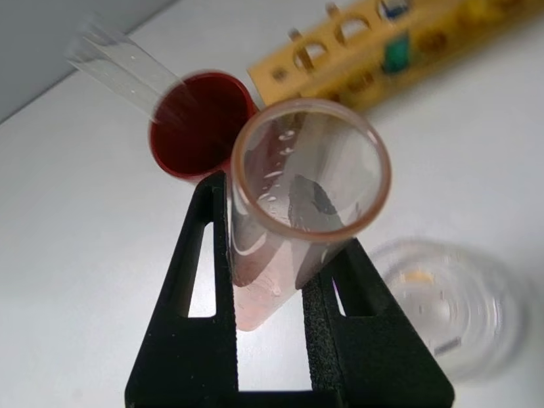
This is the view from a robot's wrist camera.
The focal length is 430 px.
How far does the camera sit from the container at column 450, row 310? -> Roughly 12.0in.
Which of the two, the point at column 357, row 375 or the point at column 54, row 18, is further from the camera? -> The point at column 54, row 18.
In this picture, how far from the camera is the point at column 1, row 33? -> Roughly 15.2in.
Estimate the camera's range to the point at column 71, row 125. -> Roughly 17.7in.
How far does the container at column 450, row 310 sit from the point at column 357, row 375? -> Roughly 10.2in.
